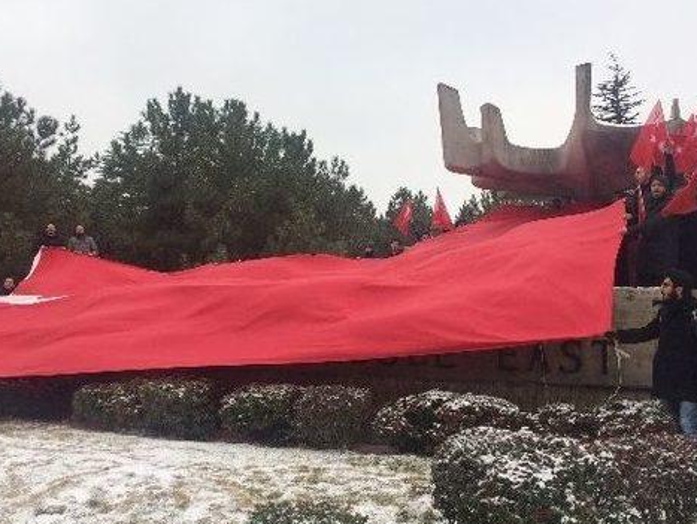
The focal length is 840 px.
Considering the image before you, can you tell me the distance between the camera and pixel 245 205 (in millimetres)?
24155

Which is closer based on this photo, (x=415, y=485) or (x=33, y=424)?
(x=415, y=485)

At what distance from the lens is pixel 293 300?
9.54 meters

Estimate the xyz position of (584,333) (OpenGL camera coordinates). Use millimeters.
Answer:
(2161, -657, -7687)

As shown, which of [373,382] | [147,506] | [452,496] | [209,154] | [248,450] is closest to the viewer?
[452,496]

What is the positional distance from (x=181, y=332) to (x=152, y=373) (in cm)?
62

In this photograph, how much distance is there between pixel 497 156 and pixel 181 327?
596cm

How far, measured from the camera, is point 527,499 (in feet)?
13.7

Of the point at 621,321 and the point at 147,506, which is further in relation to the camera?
the point at 621,321

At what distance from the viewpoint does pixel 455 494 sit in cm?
462

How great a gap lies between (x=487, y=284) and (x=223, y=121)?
19.7m

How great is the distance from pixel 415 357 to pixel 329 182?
19079 millimetres

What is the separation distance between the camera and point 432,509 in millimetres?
5582

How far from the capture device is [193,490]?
6.05m

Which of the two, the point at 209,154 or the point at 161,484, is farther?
the point at 209,154

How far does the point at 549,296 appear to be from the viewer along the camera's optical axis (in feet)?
27.2

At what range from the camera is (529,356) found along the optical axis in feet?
28.7

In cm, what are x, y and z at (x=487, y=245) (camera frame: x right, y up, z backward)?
(170, 20, -1029)

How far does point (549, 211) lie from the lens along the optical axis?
47.3 ft

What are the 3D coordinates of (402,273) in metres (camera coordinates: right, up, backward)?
(0.66, -0.15, -10.30)

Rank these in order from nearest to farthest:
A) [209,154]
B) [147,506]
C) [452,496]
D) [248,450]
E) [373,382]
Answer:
1. [452,496]
2. [147,506]
3. [248,450]
4. [373,382]
5. [209,154]

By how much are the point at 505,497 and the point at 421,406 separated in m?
3.25

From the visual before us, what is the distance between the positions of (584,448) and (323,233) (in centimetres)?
2127
